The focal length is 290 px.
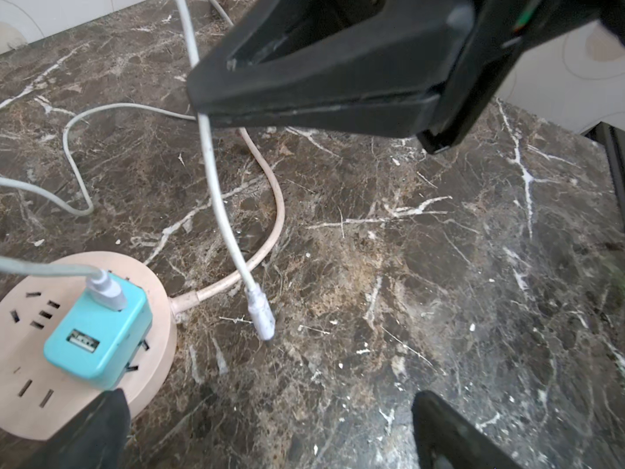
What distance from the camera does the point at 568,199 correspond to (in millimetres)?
403

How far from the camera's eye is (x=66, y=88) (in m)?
0.290

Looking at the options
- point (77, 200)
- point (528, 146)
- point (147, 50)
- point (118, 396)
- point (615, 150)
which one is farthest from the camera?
point (615, 150)

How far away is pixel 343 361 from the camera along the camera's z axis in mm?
216

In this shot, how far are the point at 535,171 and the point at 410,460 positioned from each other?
0.371 meters

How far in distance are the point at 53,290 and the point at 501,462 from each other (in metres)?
0.215

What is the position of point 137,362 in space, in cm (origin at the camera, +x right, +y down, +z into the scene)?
(-9.9, 6.7, 15.1)

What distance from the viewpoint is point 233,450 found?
0.168 m

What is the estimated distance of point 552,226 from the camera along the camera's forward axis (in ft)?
1.200

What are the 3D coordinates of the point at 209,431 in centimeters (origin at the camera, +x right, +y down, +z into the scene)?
(-6.3, 11.1, 16.9)

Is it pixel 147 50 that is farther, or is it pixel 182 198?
pixel 147 50

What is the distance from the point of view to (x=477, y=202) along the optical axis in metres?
0.355

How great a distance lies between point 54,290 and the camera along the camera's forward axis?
15.6cm

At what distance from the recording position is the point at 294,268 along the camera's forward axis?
0.246m

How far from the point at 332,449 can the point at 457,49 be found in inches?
7.79

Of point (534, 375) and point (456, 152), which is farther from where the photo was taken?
point (456, 152)

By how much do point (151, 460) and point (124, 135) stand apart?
10.53 inches

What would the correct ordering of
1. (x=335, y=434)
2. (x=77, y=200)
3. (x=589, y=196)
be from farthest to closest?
(x=589, y=196)
(x=77, y=200)
(x=335, y=434)

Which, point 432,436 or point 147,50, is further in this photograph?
point 147,50

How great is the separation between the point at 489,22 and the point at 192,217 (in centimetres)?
22.5

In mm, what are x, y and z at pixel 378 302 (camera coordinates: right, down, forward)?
(51, 52, 251)

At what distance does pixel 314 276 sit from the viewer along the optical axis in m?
0.248

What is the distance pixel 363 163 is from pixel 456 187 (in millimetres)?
108
